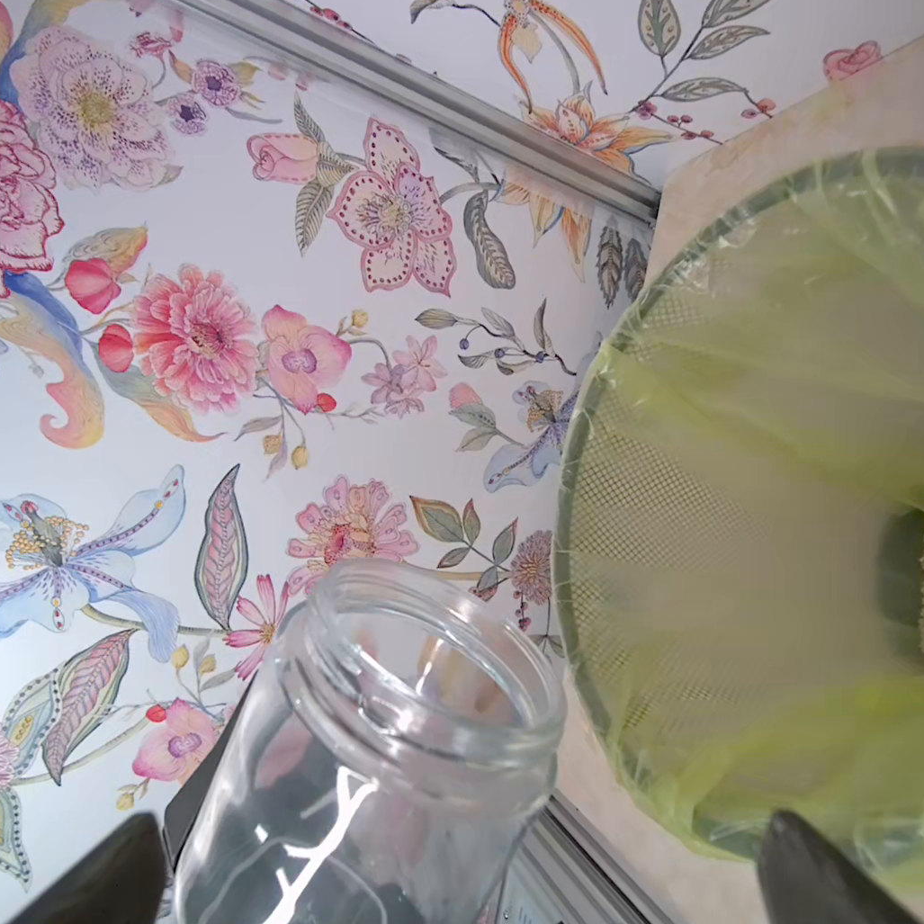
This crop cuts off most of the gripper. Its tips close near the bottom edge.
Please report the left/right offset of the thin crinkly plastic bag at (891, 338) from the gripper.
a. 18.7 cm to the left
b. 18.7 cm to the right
b
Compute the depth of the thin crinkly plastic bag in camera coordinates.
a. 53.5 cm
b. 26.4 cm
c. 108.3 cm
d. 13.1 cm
b
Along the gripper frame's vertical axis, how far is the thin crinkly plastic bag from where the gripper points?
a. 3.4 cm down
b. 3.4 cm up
b
